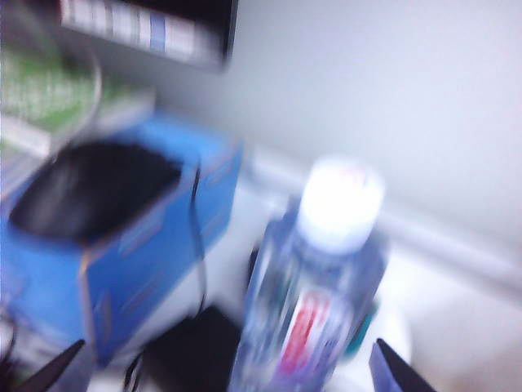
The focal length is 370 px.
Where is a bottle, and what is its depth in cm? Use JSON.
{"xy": [314, 286], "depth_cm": 15.6}
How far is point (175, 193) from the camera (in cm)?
29.6
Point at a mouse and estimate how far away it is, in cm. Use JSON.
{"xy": [90, 188], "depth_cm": 24.4}
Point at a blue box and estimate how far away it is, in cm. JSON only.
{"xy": [148, 261], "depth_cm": 28.9}
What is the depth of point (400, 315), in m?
0.399
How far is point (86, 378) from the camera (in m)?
0.082
